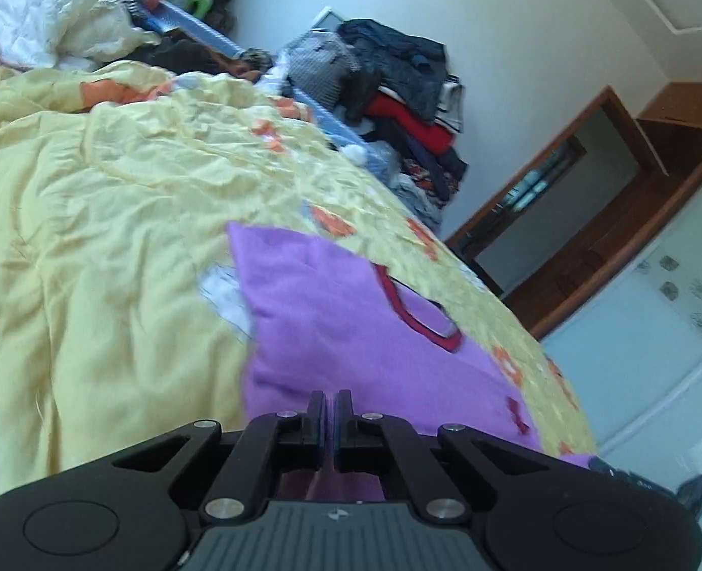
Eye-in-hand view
Between the red collar seen at x=412, y=311 and point x=224, y=392, what's the distance in cm? Format: JSON -> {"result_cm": 30.1}
From the small purple sweater seen at x=342, y=336, how far is point x=587, y=300 in cm? Format: JSON -> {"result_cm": 174.8}
As seen in the photo, which lies farther from the camera: the small purple sweater seen at x=342, y=336 or point x=501, y=359? Format: JSON -> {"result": "point x=501, y=359"}
how far is point x=501, y=359 from the yellow quilt seen at x=89, y=276 in real life
Give it in cm. Format: JSON -> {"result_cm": 64.5}
From the camera's point of view, is point x=466, y=481 or the yellow quilt seen at x=89, y=276 farther away? Format: JSON -> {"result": "yellow quilt seen at x=89, y=276"}
Point x=587, y=300: how much farther than the red collar seen at x=412, y=311 in cm? Format: JSON -> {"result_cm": 113.7}
